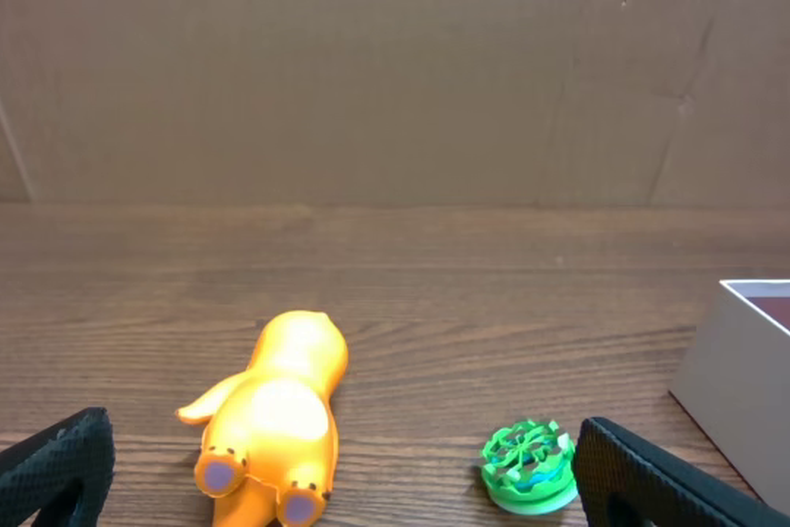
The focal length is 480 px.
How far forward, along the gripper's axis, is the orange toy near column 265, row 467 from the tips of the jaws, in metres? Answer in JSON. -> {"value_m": 0.083}
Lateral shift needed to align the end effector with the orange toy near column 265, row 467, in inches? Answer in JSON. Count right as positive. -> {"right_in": -1.5}
